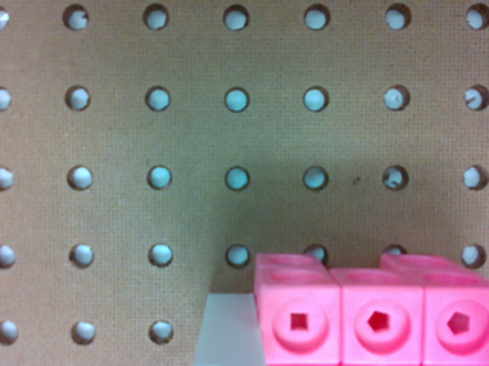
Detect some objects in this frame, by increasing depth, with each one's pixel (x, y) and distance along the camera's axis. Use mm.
white plastic piece: [476, 20]; 150 mm
white plastic piece: [3, 16]; 150 mm
white plastic piece: [78, 20]; 150 mm
white plastic piece: [315, 19]; 150 mm
white plastic piece: [396, 20]; 150 mm
white plastic piece: [234, 20]; 151 mm
white plastic piece: [5, 98]; 151 mm
white plastic piece: [237, 101]; 151 mm
white plastic piece: [159, 99]; 151 mm
white plastic piece: [237, 179]; 152 mm
white plastic piece: [6, 177]; 152 mm
white plastic piece: [393, 99]; 152 mm
white plastic piece: [474, 99]; 152 mm
white plastic piece: [315, 177]; 153 mm
white plastic piece: [471, 176]; 153 mm
white plastic piece: [8, 256]; 153 mm
white plastic piece: [161, 255]; 154 mm

